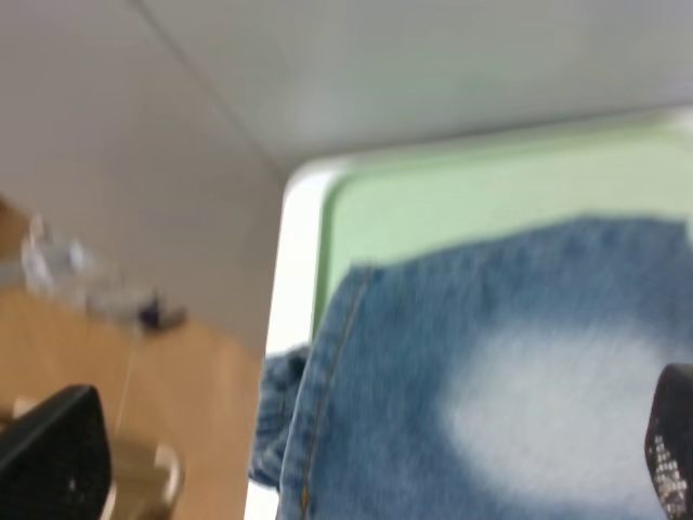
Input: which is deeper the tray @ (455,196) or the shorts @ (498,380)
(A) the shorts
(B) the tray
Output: (B) the tray
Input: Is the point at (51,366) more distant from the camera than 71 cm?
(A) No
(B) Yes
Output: (B) Yes
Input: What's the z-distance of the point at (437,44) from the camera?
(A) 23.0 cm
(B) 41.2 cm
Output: (B) 41.2 cm
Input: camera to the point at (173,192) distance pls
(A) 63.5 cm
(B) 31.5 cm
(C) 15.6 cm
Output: (A) 63.5 cm
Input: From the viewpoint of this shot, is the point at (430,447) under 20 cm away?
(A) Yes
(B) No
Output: (B) No
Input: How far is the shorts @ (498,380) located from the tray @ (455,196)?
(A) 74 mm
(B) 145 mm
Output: (B) 145 mm
